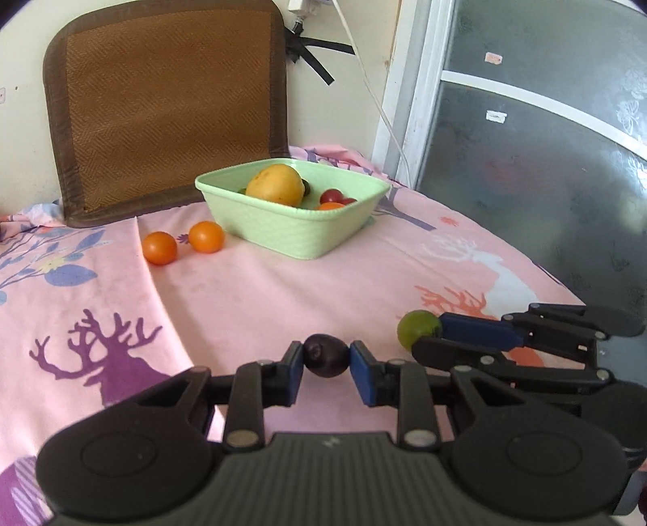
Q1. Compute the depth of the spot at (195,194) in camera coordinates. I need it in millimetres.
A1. The depth is 378 mm.

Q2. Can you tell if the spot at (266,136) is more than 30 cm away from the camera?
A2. Yep.

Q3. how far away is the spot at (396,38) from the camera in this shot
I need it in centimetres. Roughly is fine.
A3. Roughly 50 cm from the viewpoint.

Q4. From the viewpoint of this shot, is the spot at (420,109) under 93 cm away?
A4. Yep.

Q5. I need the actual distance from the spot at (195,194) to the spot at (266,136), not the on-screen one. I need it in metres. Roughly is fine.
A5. Just about 0.17 m.

